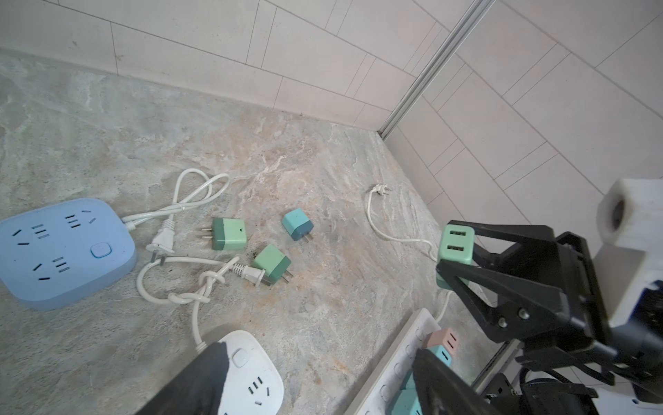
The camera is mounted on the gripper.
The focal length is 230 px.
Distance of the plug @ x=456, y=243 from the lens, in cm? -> 20.6 cm
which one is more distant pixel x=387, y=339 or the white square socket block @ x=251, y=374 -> pixel x=387, y=339
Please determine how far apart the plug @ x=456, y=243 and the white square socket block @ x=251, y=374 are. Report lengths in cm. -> 25.0 cm
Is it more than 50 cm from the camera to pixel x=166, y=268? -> no
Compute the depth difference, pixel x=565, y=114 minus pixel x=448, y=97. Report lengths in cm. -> -19.7 cm
